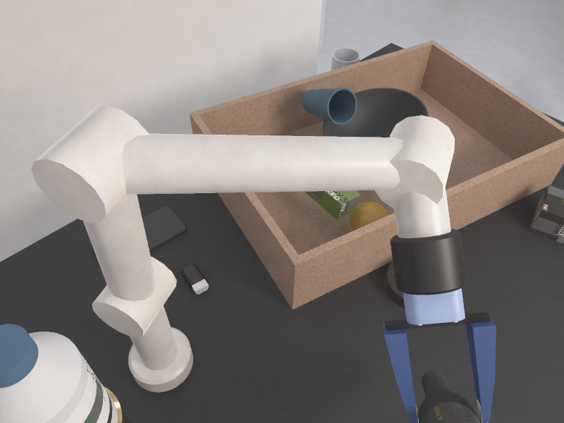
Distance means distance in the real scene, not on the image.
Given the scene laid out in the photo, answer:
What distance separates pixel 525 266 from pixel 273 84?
3.136 ft

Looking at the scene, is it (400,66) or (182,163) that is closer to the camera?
(182,163)

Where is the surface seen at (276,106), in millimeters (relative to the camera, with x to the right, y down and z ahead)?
(-11, -217, 969)

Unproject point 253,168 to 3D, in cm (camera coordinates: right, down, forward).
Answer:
(-2.4, -3.6, 39.7)

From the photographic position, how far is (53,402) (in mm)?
259

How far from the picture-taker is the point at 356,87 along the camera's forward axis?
1.05 meters

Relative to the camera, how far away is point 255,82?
142.8cm

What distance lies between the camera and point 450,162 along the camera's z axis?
45.6cm

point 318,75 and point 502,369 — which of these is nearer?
point 502,369

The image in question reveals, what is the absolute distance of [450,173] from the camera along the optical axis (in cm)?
96.0

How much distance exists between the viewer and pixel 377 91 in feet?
3.11

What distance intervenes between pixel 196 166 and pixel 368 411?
446 millimetres

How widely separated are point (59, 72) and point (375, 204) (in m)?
0.70

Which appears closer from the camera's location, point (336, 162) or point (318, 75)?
point (336, 162)

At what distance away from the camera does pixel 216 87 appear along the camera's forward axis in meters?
1.32

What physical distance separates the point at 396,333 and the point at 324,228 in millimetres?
408

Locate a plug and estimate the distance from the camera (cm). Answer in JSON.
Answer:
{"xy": [194, 278], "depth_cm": 76.2}

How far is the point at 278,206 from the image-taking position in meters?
0.89
